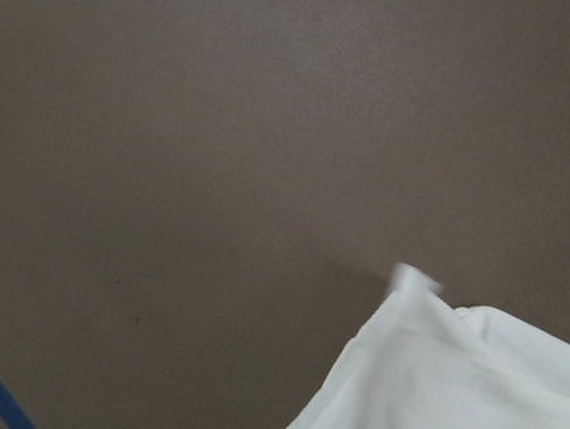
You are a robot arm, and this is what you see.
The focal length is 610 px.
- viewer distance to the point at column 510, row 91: 10.4 inches.
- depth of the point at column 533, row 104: 10.3 inches.
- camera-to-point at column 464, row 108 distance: 10.6 inches.
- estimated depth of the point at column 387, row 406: 9.8 inches.
